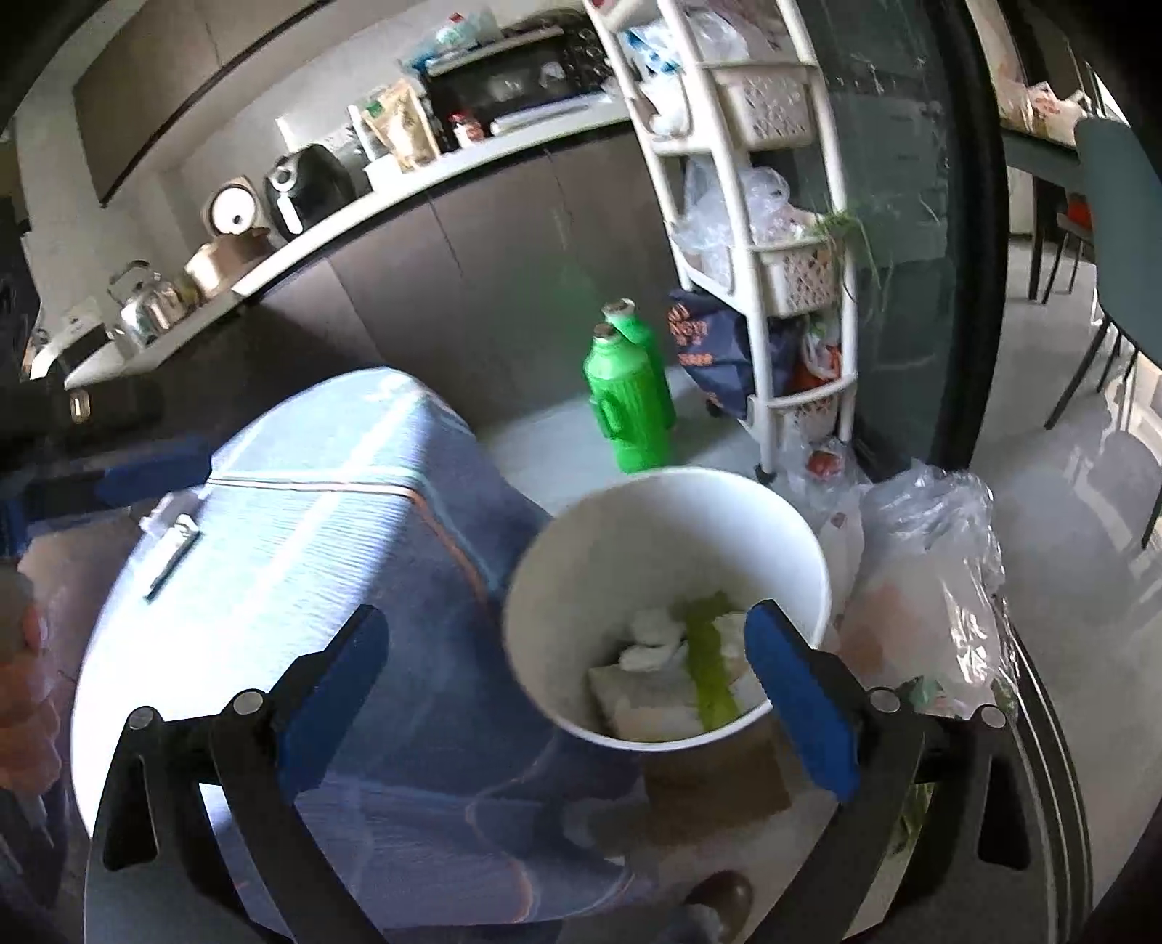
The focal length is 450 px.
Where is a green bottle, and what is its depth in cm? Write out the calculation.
Pixel: (619, 375)
Edge pixels: (591, 404), (654, 388)
Apparent size = √((654 − 591)² + (404 − 388)²) = 65 px
Real size ≈ 13.0 cm
Depth = focal length × real size / apparent size = 450 × 13.0 / 65 = 90.0 cm
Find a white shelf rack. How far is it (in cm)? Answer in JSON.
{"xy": [716, 136], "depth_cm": 43.6}
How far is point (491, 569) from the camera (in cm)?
27.8
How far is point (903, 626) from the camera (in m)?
0.408
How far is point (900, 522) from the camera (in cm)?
54.4
